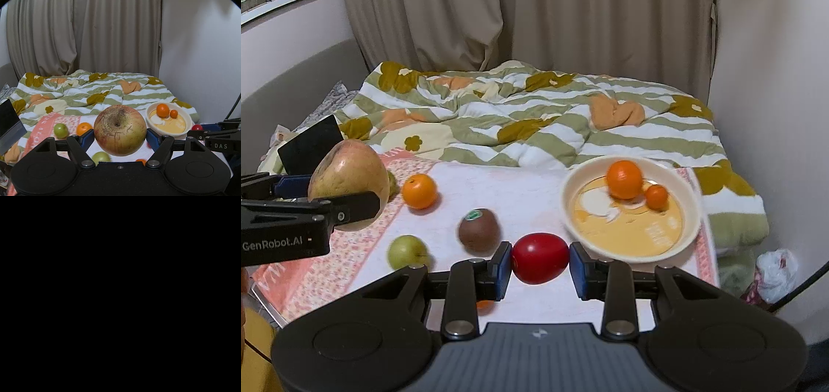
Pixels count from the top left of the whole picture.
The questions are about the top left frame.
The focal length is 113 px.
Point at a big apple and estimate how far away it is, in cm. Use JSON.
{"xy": [120, 130], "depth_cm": 12.4}
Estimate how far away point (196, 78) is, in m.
0.811
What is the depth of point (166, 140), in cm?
9.4
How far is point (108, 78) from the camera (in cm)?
121.4
